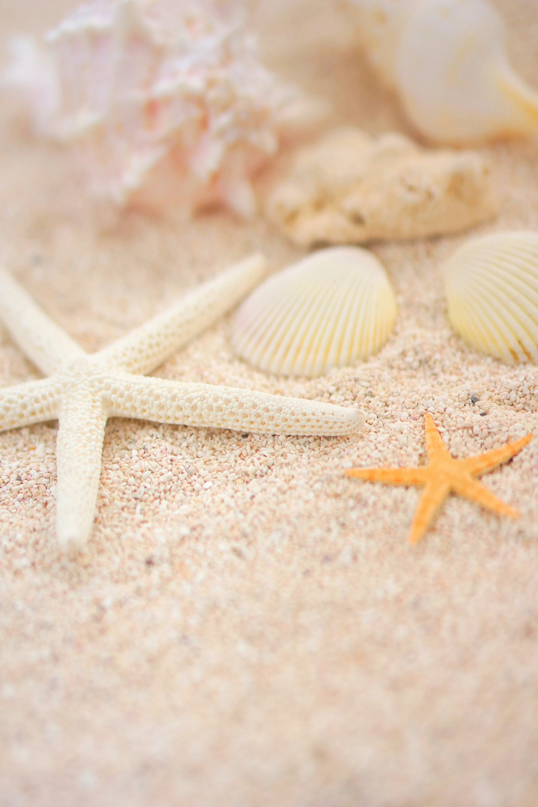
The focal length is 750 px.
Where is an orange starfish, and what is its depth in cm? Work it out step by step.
Pixel: (444, 478)
Edge pixels: (346, 473), (530, 440)
Span in pixels = √((530 − 346)² + (473 − 440)²) = 187 px
True span ≈ 3.1 cm
Distance from the camera = focal length × true span / span in pixels = 750 × 3.1 / 187 = 12.4 cm
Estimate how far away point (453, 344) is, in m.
0.152
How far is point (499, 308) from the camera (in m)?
0.144
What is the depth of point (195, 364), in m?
0.157
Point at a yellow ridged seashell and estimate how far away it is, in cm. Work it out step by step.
Pixel: (318, 315)
Edge pixels: (235, 349), (389, 284)
Span in pixels = √((389 − 235)² + (349 − 284)²) = 167 px
True span ≈ 3.4 cm
Distance from the camera = focal length × true span / span in pixels = 750 × 3.4 / 167 = 15.3 cm
